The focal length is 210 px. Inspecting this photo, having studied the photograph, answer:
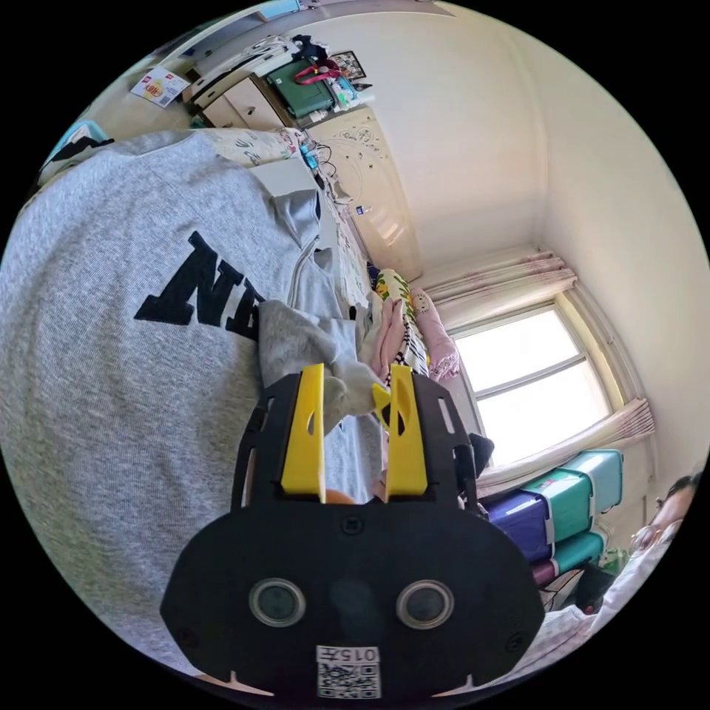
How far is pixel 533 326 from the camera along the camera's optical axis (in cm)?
200.0

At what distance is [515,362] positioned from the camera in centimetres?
193.2

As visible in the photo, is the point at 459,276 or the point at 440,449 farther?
the point at 459,276

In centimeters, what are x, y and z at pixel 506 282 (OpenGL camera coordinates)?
(179.9, 95.1, -201.8)

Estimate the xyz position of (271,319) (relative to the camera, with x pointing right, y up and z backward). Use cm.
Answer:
(-10.5, 5.2, -24.0)

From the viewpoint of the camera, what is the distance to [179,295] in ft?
0.480

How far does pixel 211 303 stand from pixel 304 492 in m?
0.214

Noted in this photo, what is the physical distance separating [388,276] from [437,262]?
113.3 cm

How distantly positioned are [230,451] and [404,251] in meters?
2.681

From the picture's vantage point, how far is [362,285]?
4.452 ft

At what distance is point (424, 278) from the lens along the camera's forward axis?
253.8 centimetres

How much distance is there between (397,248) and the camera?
2.258m

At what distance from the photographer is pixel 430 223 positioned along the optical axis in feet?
6.626

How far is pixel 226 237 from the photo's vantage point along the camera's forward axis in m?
0.222

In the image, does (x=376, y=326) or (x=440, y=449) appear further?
(x=376, y=326)

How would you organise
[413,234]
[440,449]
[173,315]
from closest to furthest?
1. [440,449]
2. [173,315]
3. [413,234]

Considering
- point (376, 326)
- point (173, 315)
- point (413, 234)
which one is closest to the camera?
point (173, 315)

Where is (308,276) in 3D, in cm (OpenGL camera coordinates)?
(-11.2, 19.6, -44.5)

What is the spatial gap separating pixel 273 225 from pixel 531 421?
7.936ft

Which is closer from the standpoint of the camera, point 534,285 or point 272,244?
point 272,244

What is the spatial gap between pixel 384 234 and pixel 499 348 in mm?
1865

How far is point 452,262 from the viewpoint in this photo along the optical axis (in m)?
2.475

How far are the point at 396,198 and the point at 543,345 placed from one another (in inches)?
91.60
